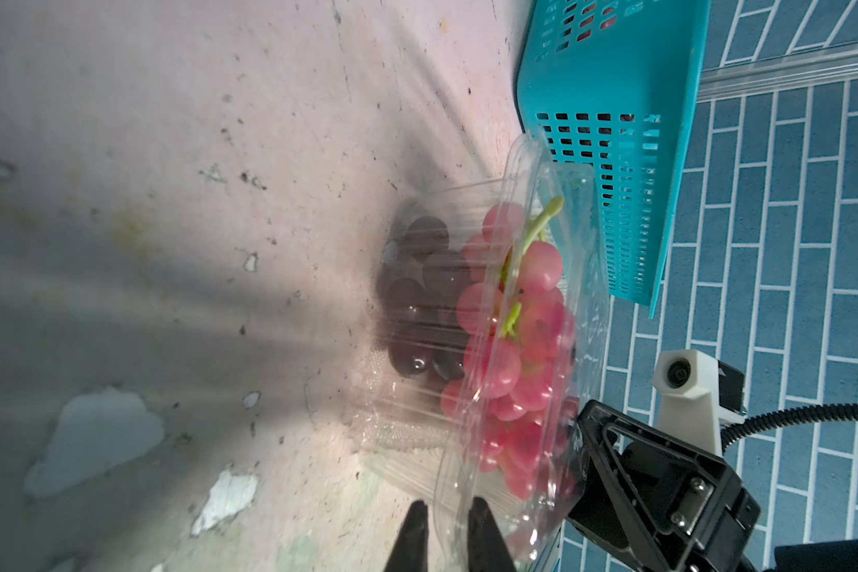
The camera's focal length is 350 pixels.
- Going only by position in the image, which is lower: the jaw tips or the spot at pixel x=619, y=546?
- In the image, the spot at pixel x=619, y=546 appears lower than the jaw tips.
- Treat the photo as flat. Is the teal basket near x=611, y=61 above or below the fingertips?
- The teal basket near x=611, y=61 appears above the fingertips in the photo.
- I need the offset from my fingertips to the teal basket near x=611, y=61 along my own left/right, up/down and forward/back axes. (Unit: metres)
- 0.092 m right, 0.116 m up and 0.169 m forward in the hand's frame.
